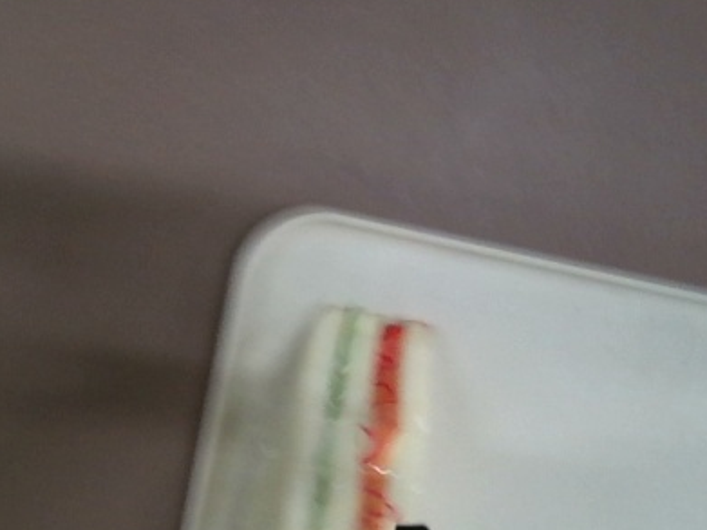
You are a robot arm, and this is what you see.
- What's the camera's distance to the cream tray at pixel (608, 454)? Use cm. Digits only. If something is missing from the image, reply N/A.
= 33.5
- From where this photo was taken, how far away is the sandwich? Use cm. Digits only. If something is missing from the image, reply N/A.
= 27.2
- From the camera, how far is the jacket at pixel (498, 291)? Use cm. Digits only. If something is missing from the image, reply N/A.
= N/A
